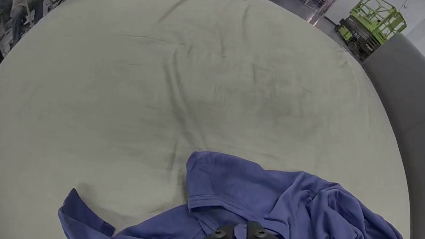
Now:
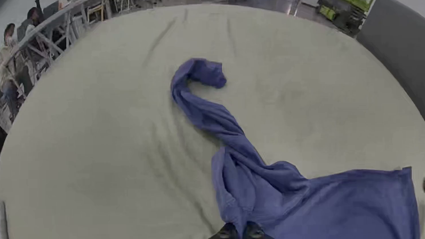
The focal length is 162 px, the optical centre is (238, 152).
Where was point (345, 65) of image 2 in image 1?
[341, 82]
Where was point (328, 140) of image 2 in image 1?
[302, 134]
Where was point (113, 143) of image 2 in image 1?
[111, 81]
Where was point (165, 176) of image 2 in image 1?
[150, 119]
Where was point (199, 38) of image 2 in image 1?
[216, 16]
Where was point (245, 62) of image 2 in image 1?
[249, 48]
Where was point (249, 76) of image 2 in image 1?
[249, 60]
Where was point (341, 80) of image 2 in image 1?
[332, 92]
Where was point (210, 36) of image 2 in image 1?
[226, 17]
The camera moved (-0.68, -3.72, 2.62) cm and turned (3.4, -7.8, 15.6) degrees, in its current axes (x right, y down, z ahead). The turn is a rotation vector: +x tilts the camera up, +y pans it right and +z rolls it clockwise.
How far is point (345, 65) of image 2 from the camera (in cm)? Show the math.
Same point in image 1: (341, 82)
Lens distortion: too large to triangulate
Depth by eye ≈ 49.3 cm
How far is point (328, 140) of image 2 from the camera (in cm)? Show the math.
Same point in image 1: (302, 134)
Lens distortion: too large to triangulate
Depth by eye ≈ 28.7 cm
